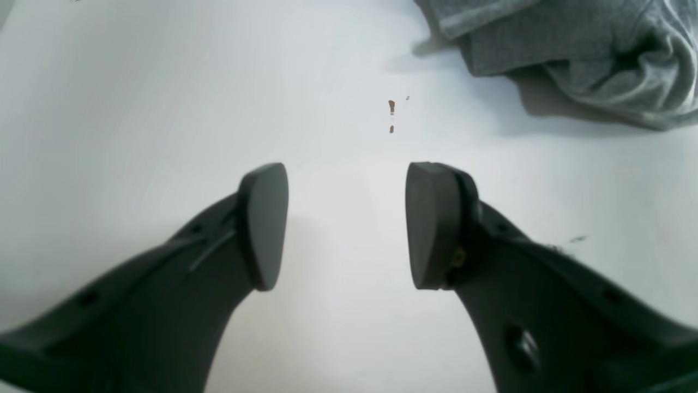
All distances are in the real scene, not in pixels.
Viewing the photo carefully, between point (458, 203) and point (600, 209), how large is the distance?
5.05 inches

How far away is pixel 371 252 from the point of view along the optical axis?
0.554 ft

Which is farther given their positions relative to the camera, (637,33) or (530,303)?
(637,33)

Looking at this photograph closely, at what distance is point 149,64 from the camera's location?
0.242 meters

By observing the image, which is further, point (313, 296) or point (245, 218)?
point (313, 296)

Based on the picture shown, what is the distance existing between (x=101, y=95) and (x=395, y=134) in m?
0.246

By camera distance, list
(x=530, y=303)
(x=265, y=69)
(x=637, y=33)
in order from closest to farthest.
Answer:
(x=530, y=303)
(x=637, y=33)
(x=265, y=69)

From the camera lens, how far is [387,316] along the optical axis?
158 millimetres

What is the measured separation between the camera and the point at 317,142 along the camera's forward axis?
193 millimetres

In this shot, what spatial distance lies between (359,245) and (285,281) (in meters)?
0.048

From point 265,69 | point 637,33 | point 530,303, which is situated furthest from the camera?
point 265,69

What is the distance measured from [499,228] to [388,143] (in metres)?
0.117

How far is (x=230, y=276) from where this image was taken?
0.265 feet

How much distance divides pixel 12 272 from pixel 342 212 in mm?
246

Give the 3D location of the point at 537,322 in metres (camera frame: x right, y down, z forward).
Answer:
(0.038, 0.026, 0.062)

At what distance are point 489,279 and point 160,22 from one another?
32.1cm

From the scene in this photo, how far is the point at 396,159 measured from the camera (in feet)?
0.594

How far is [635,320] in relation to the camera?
4.8 centimetres

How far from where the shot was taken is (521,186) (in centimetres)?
16.5

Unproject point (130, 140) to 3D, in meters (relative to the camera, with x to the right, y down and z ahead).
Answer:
(-0.170, -0.045, 0.223)

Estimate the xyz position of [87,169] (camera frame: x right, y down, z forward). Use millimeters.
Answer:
(-203, -23, 223)

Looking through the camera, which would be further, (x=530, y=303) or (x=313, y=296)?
(x=313, y=296)

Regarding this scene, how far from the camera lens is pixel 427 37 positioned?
0.652 feet
